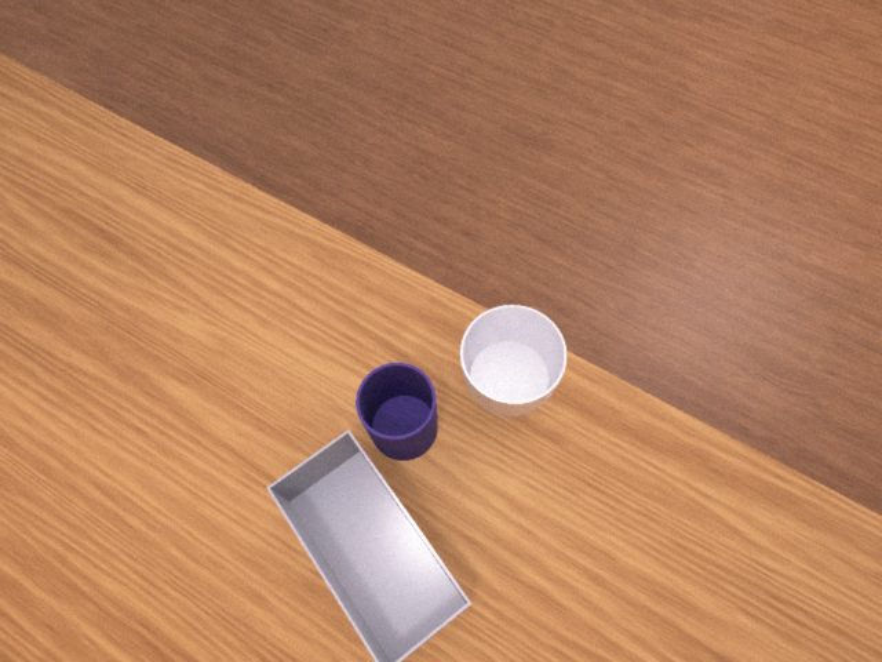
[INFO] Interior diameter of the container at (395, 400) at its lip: 7.6 centimetres
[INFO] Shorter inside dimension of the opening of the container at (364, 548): 9.4 centimetres
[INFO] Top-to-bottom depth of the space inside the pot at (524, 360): 7.9 centimetres
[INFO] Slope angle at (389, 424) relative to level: 0°
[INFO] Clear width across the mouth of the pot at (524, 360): 11.0 centimetres
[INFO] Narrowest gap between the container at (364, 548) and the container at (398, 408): 1.4 centimetres
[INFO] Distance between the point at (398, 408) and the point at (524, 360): 16.2 centimetres
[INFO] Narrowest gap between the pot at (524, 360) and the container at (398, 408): 4.0 centimetres
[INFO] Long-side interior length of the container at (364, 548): 20.3 centimetres
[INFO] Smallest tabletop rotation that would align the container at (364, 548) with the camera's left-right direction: 53°
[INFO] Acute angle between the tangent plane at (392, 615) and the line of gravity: 90°
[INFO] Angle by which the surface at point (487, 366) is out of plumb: 90°
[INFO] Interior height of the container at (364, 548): 8.2 centimetres
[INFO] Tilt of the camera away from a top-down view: 24°
